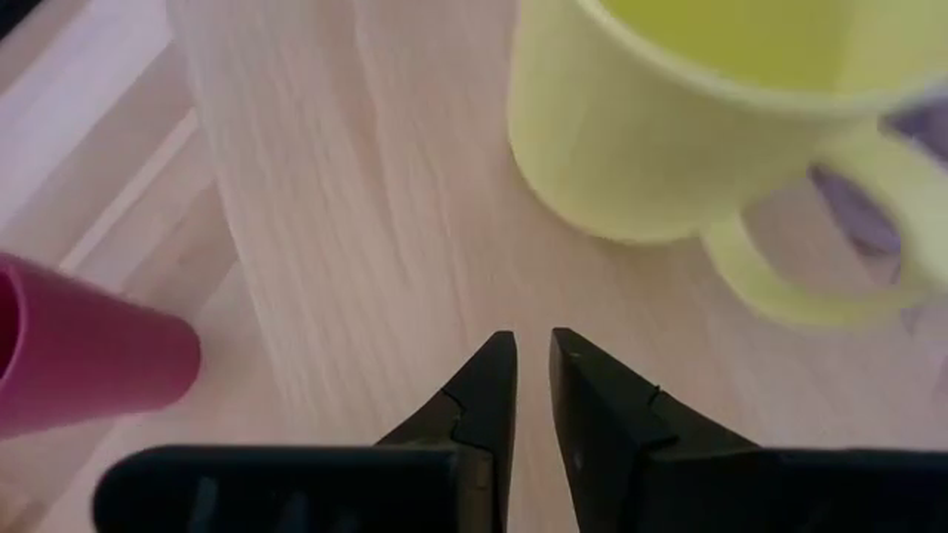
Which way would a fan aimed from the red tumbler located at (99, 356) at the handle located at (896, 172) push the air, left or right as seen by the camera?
right
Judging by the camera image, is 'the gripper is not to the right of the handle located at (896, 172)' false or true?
true
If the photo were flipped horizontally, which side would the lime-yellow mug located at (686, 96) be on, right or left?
left
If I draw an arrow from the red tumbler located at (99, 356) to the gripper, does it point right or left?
right
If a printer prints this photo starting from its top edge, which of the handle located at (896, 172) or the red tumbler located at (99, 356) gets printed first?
the handle
